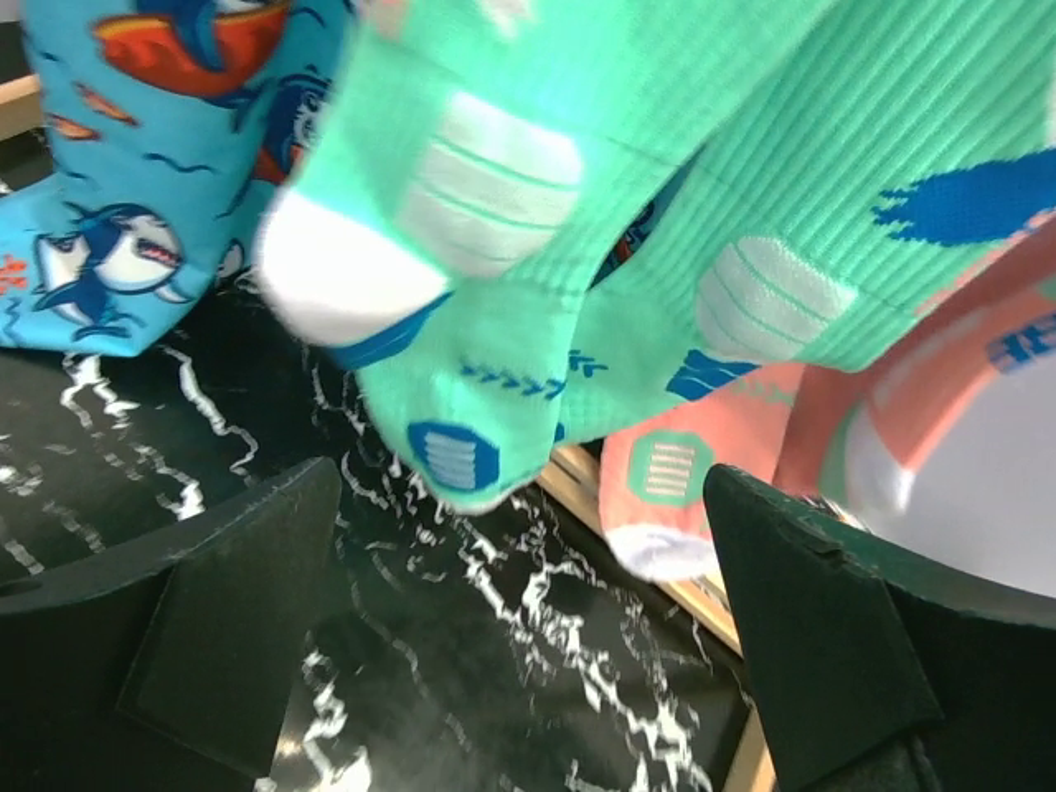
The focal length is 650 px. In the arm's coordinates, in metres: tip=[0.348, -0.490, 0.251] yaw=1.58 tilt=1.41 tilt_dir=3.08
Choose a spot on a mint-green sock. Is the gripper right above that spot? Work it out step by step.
Mint-green sock: pixel (888, 157)
Spot straight below the gripper: (341, 646)
Offset right in the picture ≈ 0.061 m
Offset up in the picture ≈ 0.064 m
Picture right, in the arm's axes = (cos(yaw), sin(yaw)) = (cos(1.58), sin(1.58)) = (-0.009, 1.000)
Picture up, in the arm's axes = (-sin(yaw), cos(yaw)) = (-1.000, -0.009)
Move = offset right × picture right + offset up × picture up = 0.061 × (-0.009, 1.000) + 0.064 × (-1.000, -0.009) = (-0.065, 0.060) m
Goal = tip + move = (0.348, -0.490) + (-0.065, 0.060) = (0.283, -0.430) m
Distance to move = √((-0.065)² + 0.060²) = 0.088 m
Lined up (within 0.02 m)? 0.088 ≥ 0.02, so no
